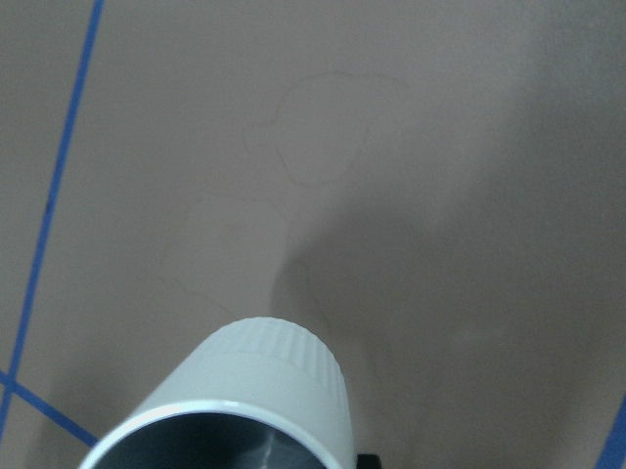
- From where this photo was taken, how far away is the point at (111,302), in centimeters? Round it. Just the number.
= 33
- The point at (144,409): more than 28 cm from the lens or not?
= no
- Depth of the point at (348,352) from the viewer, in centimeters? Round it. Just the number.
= 27
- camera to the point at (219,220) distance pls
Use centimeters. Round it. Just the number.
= 30
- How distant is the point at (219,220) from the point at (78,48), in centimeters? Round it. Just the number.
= 18
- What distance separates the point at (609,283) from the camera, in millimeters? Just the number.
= 219
